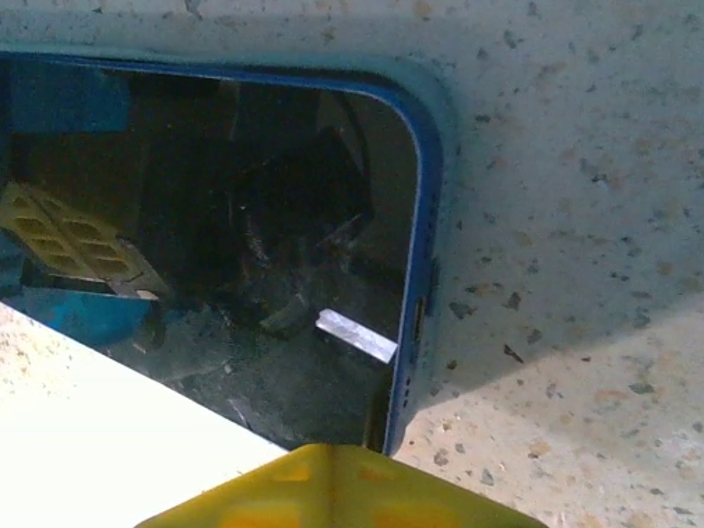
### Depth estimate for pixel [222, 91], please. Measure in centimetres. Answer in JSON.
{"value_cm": 10.4}

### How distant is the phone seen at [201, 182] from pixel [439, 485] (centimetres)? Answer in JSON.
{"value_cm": 7.5}

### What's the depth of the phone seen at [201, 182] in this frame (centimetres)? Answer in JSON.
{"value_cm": 11.4}

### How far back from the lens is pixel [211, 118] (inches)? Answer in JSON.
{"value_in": 4.2}

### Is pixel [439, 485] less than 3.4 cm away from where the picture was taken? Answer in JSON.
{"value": false}

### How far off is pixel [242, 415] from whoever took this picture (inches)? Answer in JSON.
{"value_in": 5.1}

